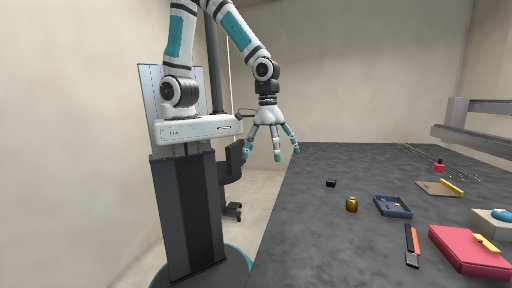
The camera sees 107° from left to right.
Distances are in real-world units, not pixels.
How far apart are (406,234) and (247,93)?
106.61 inches

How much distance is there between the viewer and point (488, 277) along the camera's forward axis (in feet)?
1.367

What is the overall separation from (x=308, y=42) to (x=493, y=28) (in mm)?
1764

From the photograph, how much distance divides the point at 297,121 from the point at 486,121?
1.930 meters

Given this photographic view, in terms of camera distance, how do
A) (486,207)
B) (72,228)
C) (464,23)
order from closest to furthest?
(486,207), (72,228), (464,23)

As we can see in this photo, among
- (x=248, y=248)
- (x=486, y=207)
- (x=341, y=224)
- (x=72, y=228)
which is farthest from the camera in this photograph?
(x=248, y=248)

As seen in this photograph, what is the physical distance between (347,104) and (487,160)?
4.749 ft

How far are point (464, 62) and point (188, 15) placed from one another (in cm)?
307.0

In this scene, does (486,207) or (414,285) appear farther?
(486,207)

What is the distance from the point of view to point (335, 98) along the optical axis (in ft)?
8.711

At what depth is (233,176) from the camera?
5.698 ft

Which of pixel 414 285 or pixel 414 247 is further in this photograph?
pixel 414 247

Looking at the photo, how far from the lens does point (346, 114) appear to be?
2.662 m

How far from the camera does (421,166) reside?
1.082 m

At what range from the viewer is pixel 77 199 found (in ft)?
3.553

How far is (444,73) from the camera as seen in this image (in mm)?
2270

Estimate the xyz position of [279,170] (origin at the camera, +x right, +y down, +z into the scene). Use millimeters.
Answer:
(385, 434, 3126)

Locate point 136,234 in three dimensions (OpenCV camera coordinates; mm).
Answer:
(-911, 690, 1455)

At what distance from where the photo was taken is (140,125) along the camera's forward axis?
1.473 metres

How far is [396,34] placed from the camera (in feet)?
7.584

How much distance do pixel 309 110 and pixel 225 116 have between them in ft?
7.333

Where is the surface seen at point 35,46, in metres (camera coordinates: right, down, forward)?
(-1.050, -0.464, 0.909)

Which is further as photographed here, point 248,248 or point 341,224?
point 248,248
